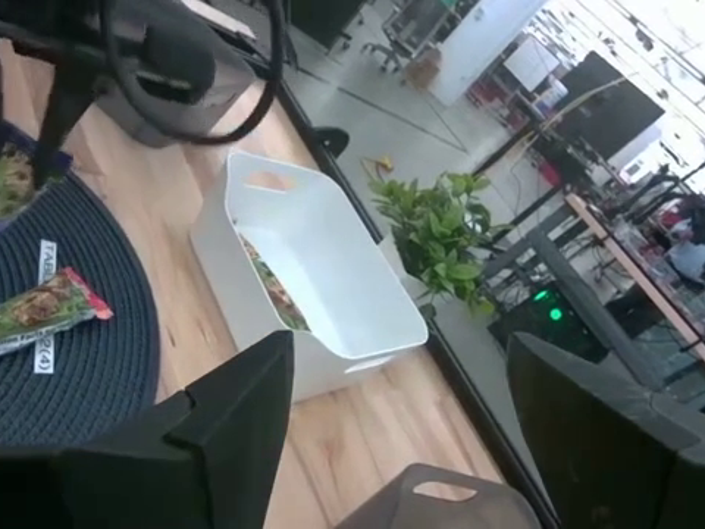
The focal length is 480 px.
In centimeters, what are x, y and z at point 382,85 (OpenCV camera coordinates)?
(24.8, -146.8, 393.7)

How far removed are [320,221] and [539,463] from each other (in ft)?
1.335

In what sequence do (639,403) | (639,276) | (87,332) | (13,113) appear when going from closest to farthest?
(639,403) < (87,332) < (13,113) < (639,276)

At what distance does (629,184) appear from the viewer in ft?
9.455

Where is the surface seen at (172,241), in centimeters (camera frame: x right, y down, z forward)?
(-14.8, -1.9, 39.3)

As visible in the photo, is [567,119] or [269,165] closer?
[269,165]

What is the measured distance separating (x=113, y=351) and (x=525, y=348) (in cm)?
27.4

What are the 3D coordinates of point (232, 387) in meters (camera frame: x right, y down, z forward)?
(-0.019, 0.019, 0.075)

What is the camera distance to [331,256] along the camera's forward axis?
1.559ft

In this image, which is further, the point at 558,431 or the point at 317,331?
the point at 317,331

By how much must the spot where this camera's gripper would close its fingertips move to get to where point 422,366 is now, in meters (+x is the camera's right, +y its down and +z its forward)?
(0.065, 0.093, 0.415)

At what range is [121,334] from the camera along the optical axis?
306mm

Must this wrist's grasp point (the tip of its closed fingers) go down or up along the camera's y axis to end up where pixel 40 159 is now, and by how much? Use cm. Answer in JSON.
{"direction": "up", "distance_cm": 7.7}

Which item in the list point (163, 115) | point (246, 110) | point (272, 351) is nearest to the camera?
point (272, 351)

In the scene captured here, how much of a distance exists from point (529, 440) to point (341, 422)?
31.2 cm

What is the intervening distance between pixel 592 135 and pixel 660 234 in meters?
0.724

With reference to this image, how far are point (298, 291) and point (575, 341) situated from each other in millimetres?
2532

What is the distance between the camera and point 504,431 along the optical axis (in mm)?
514

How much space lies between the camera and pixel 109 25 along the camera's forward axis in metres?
0.252

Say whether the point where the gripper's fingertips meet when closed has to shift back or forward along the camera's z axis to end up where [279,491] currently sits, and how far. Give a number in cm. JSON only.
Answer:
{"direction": "forward", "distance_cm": 20.2}

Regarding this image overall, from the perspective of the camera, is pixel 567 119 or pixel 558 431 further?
pixel 567 119

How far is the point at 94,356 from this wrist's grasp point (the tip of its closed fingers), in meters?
0.245

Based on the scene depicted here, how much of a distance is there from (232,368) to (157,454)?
3.0 centimetres

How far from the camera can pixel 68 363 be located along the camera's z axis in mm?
271

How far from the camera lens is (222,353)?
0.353 m

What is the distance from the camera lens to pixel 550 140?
9.976 ft

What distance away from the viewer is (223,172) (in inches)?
14.81
